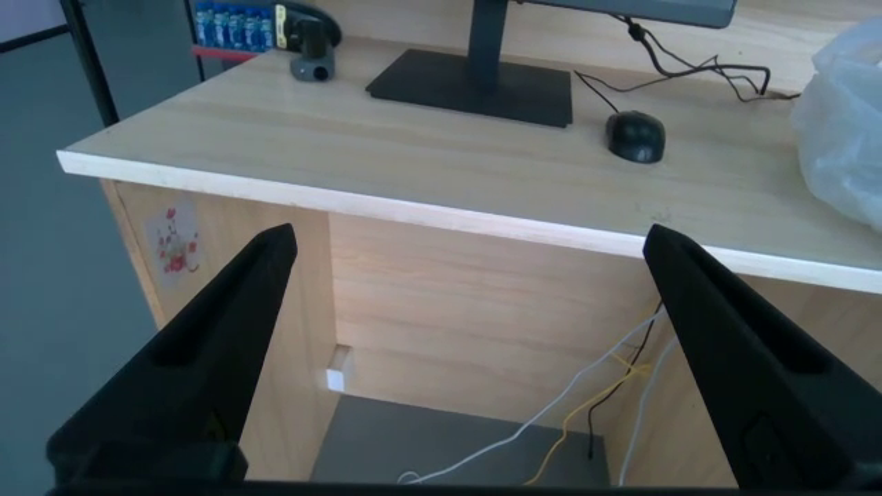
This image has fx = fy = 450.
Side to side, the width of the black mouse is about 5 cm.
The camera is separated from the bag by 37 cm.
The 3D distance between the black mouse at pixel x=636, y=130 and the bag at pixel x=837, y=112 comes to 15 cm.
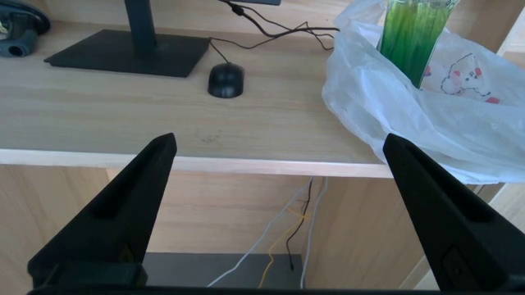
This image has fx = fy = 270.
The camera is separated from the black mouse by 38 cm.
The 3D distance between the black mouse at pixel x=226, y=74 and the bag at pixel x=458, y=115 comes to 28 cm.
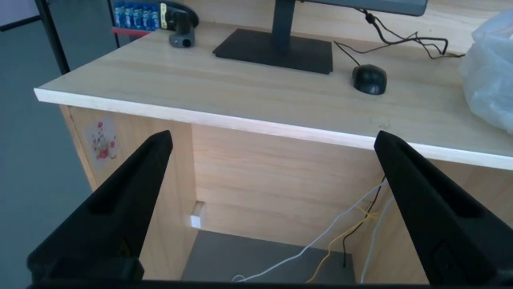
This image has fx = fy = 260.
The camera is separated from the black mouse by 42 cm.
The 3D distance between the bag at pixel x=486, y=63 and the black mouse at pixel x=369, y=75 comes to 16 cm.
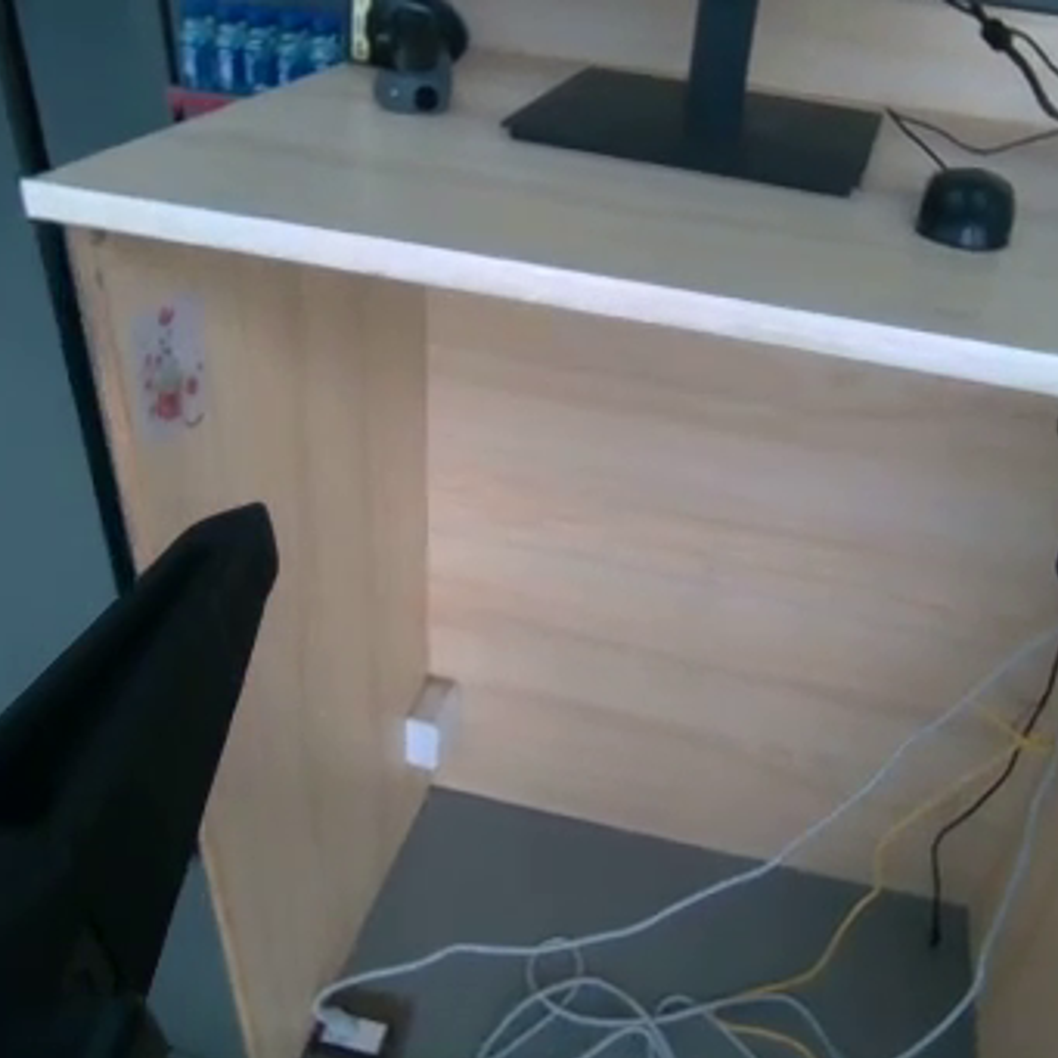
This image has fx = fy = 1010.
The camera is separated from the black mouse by 54 cm.
